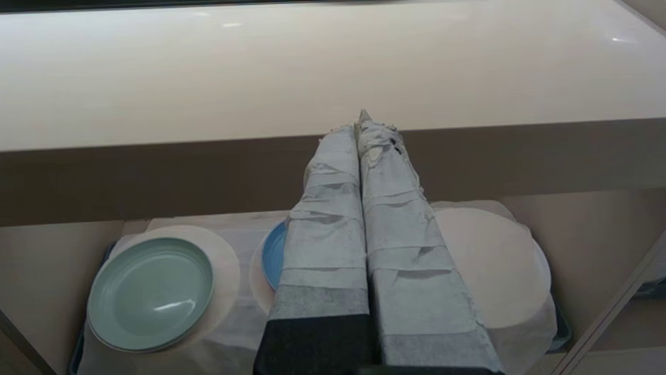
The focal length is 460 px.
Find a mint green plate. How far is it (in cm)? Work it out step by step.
Pixel: (152, 288)
Opposite edges: (89, 295), (211, 295)
Apparent size = 211 - 89 = 122 px
Physical size ≈ 18.8 cm
Depth = focal length · physical size / apparent size = 460 · 18.8 / 122 = 70.9 cm
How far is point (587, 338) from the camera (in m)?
0.71
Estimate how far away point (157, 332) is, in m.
0.68
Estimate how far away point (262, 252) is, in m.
0.75
